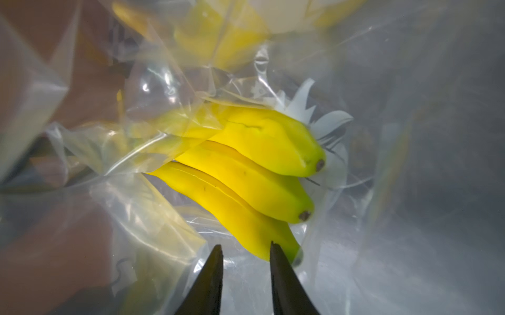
How far does the hand need to go straight ahead to be even with the banana at (246,177)? Tell me briefly.

Approx. 43 millimeters.

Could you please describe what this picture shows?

Some yellow bananas are seen among clear, crinkled plastic, with the dark tips of a gripper at the bottom edge.

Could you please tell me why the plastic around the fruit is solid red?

The plastic is actually clear and see-through, not solid red.

